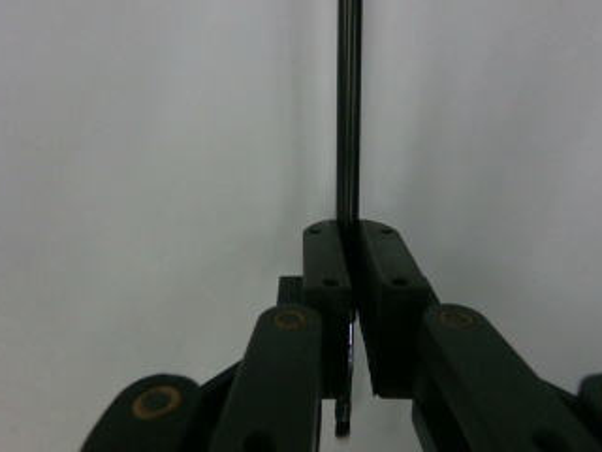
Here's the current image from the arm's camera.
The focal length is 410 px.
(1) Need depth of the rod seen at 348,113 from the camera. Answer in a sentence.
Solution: In this image, the depth of the rod seen at 348,113 is roughly 0.106 meters.
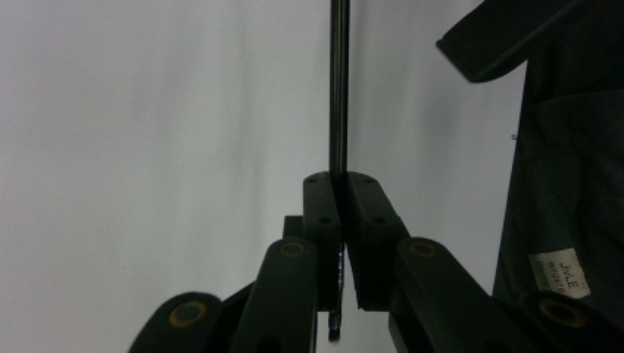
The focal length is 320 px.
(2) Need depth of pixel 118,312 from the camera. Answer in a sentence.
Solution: In this image, the depth of pixel 118,312 is roughly 0.159 meters.
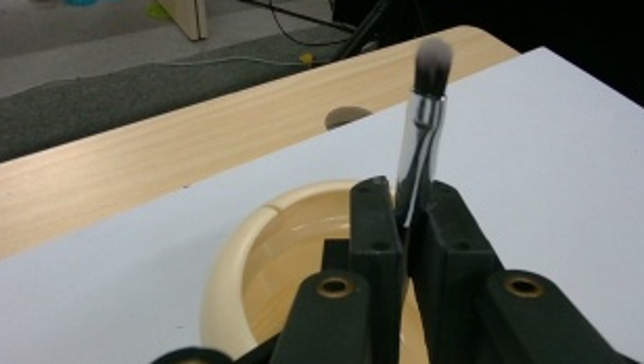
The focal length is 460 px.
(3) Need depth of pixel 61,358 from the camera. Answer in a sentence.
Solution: In this image, the depth of pixel 61,358 is roughly 0.216 meters.
